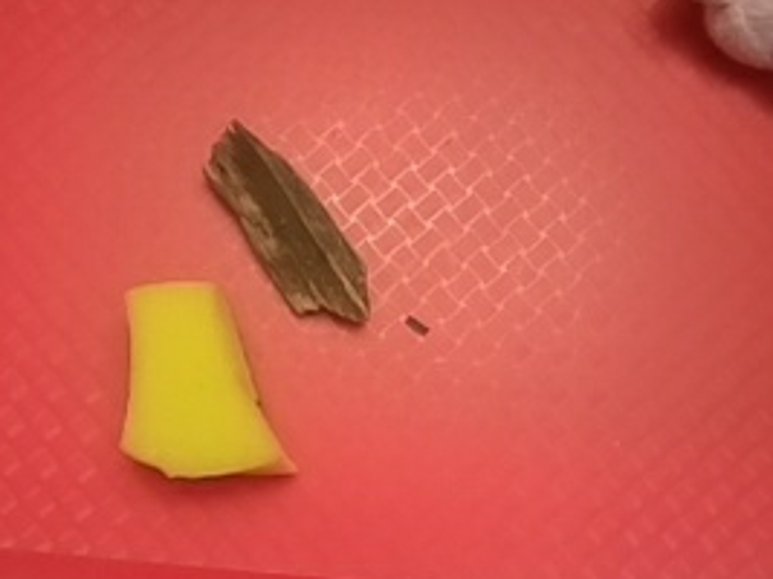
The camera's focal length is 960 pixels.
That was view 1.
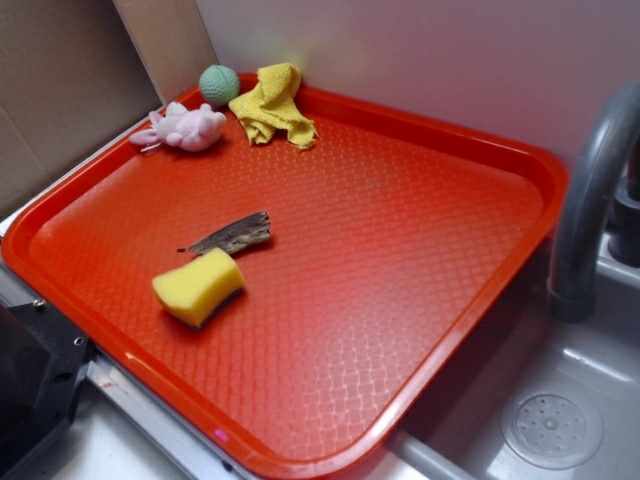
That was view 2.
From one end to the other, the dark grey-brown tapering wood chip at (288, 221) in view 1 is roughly 6.7 cm.
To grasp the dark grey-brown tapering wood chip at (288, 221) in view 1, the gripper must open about 2.4 cm.
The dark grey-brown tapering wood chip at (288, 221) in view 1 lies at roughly 27.4 cm from the camera.
